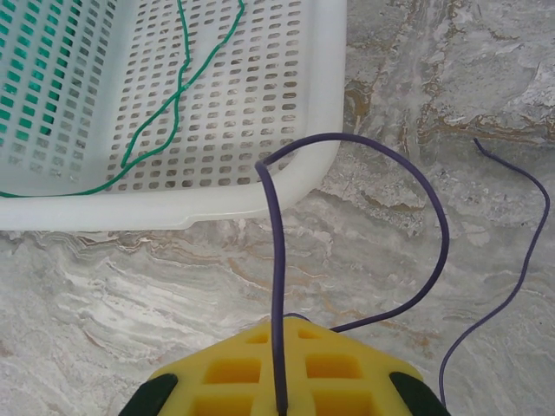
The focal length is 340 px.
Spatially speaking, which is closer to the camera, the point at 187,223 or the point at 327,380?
the point at 327,380

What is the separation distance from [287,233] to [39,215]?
14.3 cm

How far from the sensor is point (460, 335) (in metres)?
0.19

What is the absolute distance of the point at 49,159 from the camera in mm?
265

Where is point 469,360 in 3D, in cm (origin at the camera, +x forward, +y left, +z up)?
(18.4, -10.5, -8.3)

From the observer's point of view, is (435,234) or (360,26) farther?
(360,26)

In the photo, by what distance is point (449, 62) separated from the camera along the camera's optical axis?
9.05 inches

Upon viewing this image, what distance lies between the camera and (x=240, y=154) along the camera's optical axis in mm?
255

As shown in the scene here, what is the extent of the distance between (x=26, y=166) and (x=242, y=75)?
17.8cm

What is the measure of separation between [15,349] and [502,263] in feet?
1.22

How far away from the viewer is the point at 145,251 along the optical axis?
26.7 cm

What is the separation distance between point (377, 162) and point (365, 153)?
0.01 metres

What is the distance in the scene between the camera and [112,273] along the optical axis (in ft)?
0.89

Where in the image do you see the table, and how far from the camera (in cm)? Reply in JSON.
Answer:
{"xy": [130, 286], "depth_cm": 26.3}

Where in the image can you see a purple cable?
(442, 234)

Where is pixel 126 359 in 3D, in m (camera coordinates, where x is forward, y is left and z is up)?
(0.248, 0.113, -0.112)

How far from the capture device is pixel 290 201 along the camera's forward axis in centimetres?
12.9

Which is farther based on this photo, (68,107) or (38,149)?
(68,107)

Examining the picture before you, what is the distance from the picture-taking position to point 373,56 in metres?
0.25
